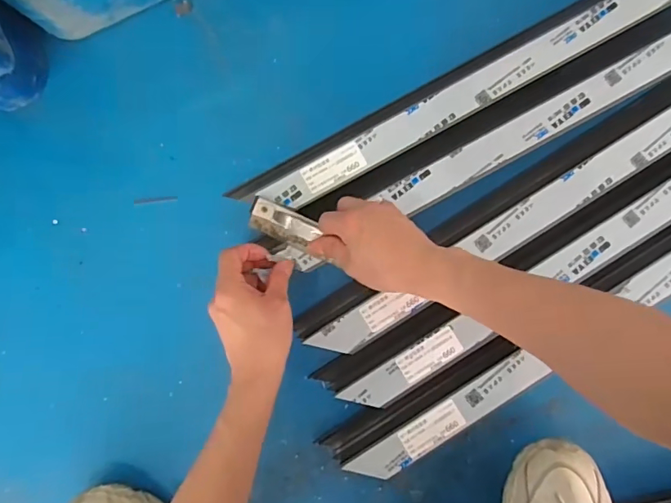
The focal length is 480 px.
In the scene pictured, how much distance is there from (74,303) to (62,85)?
0.27m

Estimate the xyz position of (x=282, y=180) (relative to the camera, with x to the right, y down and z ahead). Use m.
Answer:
(-0.058, -0.082, 0.539)

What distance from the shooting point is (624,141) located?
0.50 metres

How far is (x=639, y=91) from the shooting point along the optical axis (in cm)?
49.9

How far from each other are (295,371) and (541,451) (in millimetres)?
278

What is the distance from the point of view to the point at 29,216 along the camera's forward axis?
0.61 metres

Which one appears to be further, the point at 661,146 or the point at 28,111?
the point at 28,111

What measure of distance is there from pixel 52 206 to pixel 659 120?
0.72 meters

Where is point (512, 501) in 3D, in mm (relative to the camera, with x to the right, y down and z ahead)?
(184, 255, 509)

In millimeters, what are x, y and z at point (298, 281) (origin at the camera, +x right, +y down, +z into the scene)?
(-41, 32, 574)

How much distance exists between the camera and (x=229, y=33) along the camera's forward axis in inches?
22.62

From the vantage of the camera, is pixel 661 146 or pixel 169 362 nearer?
pixel 661 146

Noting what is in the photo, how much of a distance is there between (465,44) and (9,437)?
746mm

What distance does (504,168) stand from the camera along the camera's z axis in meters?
0.52

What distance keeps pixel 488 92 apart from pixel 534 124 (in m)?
0.06

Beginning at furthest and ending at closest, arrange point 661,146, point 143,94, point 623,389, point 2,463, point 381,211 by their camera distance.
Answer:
point 2,463
point 143,94
point 661,146
point 381,211
point 623,389

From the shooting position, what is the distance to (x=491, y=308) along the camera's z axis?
0.38 meters

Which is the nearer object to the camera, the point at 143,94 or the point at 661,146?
the point at 661,146

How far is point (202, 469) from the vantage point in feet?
1.28

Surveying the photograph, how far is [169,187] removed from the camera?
592 millimetres

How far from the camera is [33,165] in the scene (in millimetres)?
609

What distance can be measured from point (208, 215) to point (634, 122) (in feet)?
1.64

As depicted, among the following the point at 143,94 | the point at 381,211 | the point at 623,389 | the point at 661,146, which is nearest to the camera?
the point at 623,389
